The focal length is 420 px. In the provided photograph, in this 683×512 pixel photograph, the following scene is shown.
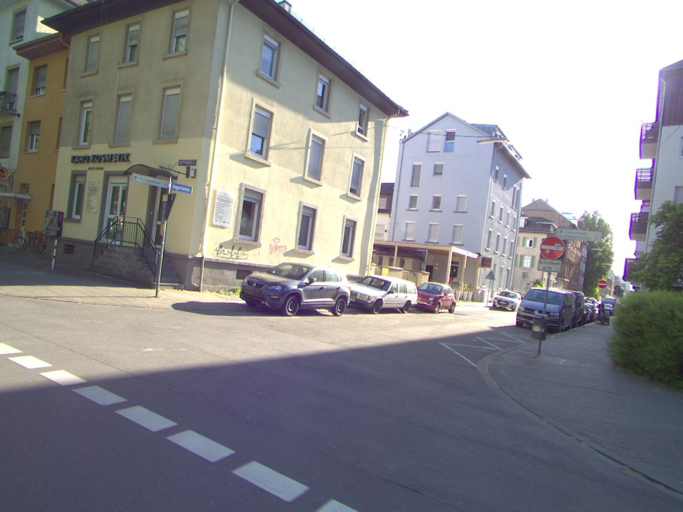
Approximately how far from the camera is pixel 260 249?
53.1 ft

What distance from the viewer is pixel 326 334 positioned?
32.5 ft

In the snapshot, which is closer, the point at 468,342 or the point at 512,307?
the point at 468,342

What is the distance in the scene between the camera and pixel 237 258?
15.2m

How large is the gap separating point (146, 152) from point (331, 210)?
818 centimetres

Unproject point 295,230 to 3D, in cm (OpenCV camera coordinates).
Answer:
(-196, -103, 1771)

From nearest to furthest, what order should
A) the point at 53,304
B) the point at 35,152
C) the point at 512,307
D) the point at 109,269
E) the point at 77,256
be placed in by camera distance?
the point at 53,304 → the point at 109,269 → the point at 77,256 → the point at 35,152 → the point at 512,307

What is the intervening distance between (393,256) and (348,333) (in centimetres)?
2863

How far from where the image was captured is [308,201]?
1829 centimetres

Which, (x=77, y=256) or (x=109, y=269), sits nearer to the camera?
(x=109, y=269)

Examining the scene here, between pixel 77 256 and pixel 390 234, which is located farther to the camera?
pixel 390 234

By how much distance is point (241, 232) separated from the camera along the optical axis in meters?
18.3

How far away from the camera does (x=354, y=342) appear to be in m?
9.47

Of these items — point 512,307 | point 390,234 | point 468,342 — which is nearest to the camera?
point 468,342

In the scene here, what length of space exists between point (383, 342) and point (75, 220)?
1470cm

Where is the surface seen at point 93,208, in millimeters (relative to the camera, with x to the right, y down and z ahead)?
(-9877, -1820, 16504)

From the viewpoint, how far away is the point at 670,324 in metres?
8.23

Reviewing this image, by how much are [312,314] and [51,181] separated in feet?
49.1

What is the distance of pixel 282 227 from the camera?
1708cm

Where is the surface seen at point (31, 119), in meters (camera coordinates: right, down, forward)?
(-15.91, -6.76, 21.27)

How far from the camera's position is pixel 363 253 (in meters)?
22.3

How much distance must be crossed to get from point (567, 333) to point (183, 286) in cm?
1624

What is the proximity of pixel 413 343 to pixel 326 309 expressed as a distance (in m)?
4.05
